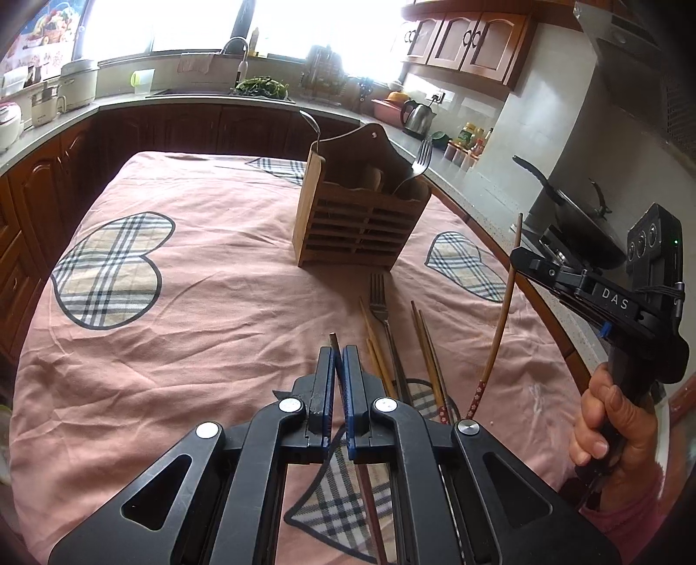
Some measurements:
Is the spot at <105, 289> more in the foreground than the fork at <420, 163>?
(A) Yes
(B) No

A

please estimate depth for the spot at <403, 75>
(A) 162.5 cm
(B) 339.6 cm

A

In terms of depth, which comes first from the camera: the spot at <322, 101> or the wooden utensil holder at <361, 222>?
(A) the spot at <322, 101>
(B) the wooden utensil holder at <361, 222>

B

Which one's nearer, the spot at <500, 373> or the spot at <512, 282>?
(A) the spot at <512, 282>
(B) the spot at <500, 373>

A

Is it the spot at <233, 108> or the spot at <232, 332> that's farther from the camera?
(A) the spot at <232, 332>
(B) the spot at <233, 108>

B

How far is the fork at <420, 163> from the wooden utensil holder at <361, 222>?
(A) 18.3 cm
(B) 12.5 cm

B

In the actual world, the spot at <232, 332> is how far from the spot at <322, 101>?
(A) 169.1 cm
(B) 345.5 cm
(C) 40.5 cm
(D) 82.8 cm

A

